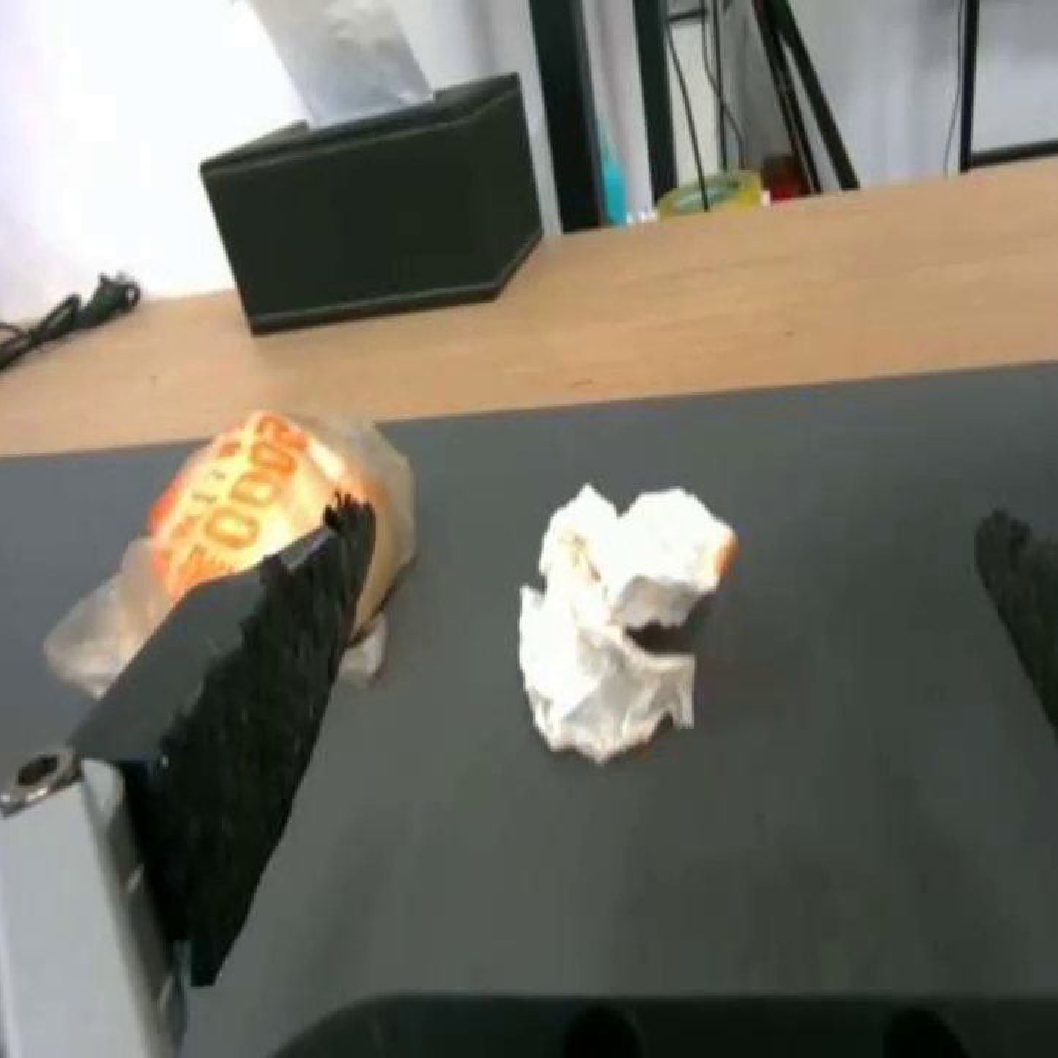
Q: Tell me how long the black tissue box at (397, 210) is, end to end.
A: 231mm
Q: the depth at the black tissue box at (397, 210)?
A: 488mm
